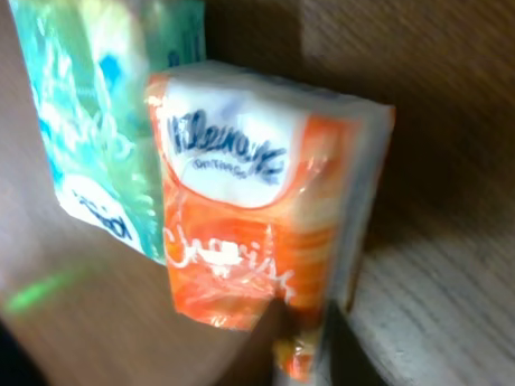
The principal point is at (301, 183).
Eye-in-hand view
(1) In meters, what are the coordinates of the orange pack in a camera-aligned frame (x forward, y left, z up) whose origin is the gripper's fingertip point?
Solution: [-0.023, 0.005, 0.042]
